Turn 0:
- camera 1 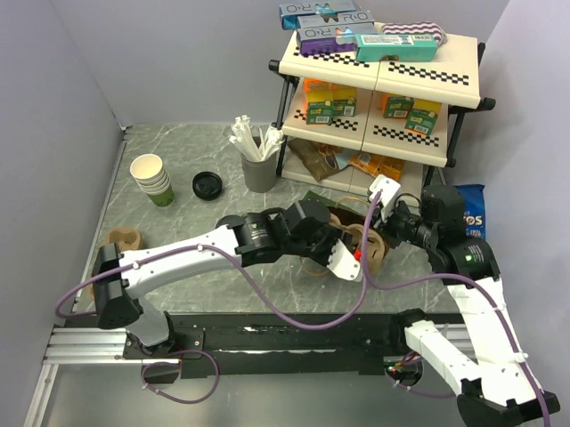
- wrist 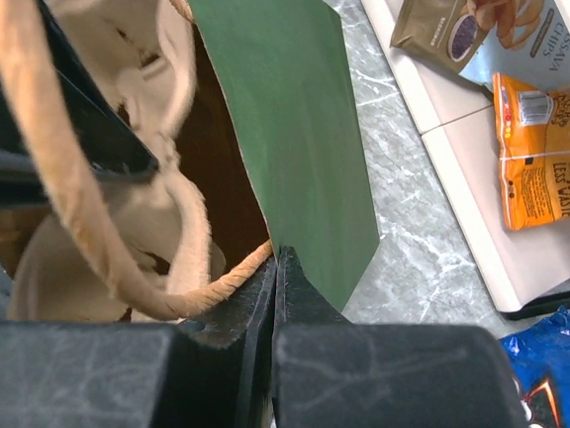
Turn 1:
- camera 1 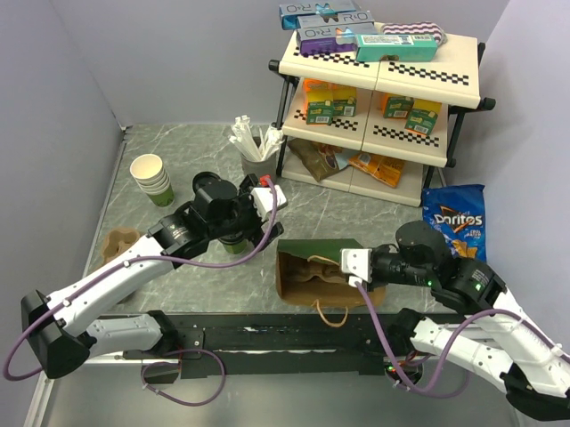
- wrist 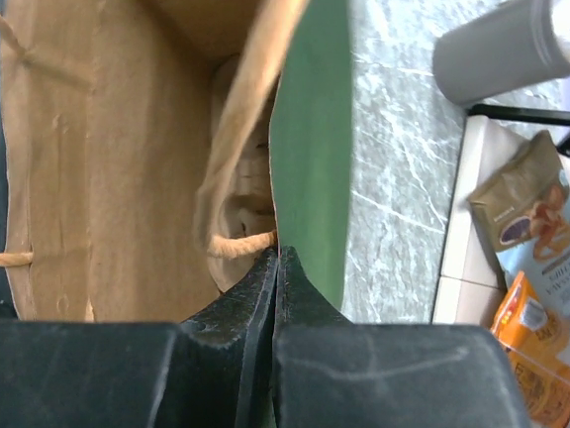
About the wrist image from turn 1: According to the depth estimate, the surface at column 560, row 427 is 57.3 cm from the camera.
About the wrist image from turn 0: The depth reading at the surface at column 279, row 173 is 15.8 cm.
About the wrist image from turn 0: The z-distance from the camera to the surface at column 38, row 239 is 16.9 cm.
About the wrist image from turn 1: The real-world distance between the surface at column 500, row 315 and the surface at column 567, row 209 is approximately 19.7 cm.
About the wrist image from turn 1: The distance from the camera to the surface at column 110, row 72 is 22.8 cm.
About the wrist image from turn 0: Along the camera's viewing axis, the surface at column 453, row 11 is 42.2 cm out.
